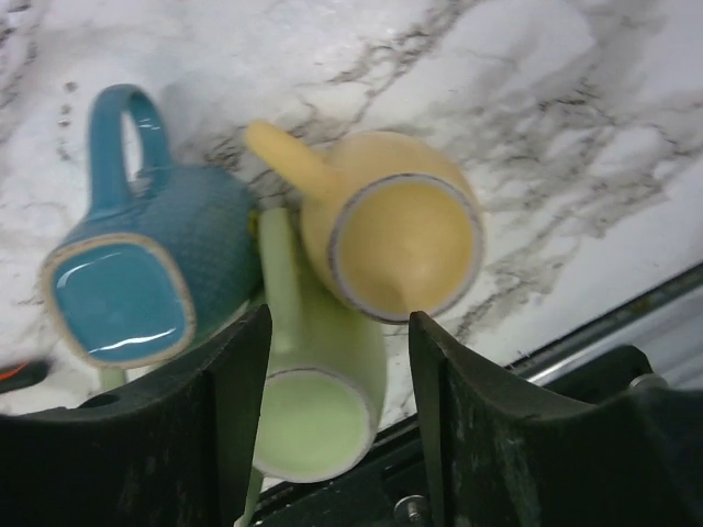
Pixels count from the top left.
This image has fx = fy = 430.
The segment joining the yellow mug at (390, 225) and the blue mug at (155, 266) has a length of 8 cm.
